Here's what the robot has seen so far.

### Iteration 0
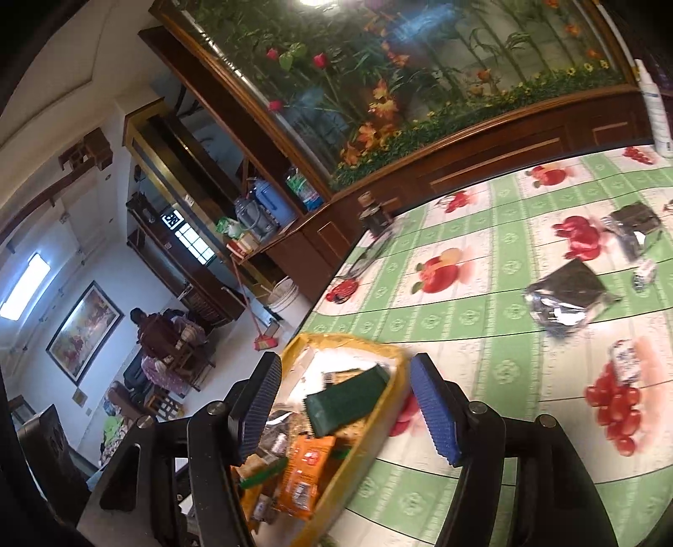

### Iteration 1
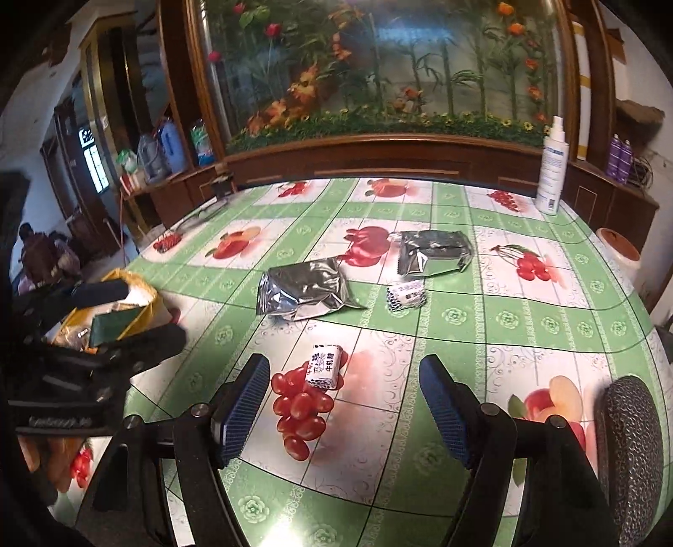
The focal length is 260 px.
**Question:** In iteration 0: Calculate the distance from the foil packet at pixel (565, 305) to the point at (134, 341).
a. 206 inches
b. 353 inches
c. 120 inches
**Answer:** a.

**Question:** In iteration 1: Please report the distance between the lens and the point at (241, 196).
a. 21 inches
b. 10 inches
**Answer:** a.

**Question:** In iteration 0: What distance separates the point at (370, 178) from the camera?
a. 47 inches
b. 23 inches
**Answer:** a.

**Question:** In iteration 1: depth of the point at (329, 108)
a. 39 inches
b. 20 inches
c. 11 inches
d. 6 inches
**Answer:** a.

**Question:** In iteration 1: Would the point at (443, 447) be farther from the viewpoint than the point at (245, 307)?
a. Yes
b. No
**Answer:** b.

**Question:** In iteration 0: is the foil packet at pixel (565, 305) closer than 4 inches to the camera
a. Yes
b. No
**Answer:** b.

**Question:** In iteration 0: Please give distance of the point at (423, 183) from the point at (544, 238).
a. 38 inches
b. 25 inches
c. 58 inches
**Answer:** a.

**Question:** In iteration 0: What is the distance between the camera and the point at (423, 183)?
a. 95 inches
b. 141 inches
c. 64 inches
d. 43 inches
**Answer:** d.

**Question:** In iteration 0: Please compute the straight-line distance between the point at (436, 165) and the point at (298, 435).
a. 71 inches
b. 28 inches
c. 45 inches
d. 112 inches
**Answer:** c.

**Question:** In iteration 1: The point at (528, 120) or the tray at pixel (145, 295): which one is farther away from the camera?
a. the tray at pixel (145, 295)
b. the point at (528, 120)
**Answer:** b.

